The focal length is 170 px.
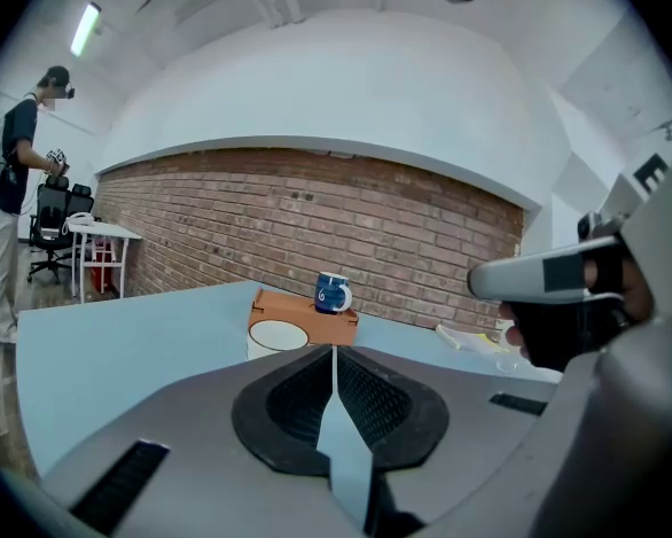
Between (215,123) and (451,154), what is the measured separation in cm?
117.8

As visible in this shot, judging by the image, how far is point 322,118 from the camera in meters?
0.580

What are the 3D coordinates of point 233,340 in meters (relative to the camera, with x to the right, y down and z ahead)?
(-0.197, 0.139, 0.292)

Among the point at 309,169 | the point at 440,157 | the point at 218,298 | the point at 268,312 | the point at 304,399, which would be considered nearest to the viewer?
the point at 304,399

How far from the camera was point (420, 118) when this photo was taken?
0.527 meters

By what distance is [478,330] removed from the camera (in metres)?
0.645

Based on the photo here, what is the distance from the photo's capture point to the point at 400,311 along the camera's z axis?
2.271ft

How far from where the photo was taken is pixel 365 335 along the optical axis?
1.604 feet

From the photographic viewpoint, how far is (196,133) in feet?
2.209

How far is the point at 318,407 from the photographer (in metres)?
0.080

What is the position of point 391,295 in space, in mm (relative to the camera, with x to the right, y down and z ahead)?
(230, 110, 697)

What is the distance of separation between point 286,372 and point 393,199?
758 millimetres

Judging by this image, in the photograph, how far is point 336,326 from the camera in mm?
380

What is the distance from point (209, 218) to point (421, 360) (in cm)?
113.8

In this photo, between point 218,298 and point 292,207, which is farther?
point 292,207

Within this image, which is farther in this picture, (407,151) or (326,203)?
(326,203)

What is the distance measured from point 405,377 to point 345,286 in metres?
0.314
